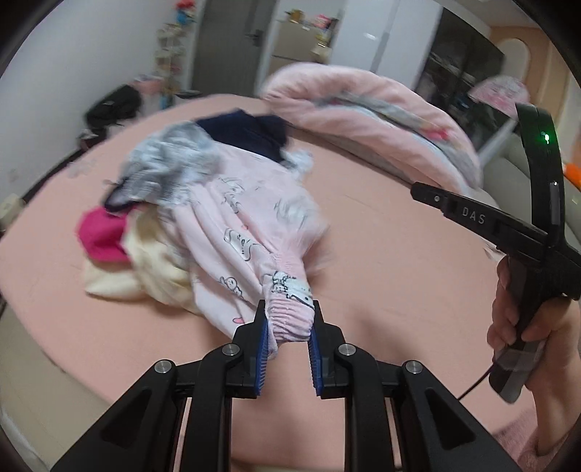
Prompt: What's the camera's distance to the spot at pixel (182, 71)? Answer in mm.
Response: Roughly 1712 mm.

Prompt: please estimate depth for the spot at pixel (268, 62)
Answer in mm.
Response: Roughly 1558 mm.

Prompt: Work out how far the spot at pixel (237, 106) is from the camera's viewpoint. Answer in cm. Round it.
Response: Roughly 90 cm.

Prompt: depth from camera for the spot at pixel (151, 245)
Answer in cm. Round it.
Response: Roughly 21 cm.

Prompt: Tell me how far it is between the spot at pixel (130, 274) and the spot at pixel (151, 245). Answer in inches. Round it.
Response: Roughly 2 in.

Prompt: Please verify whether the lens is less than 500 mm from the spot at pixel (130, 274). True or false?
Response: True.

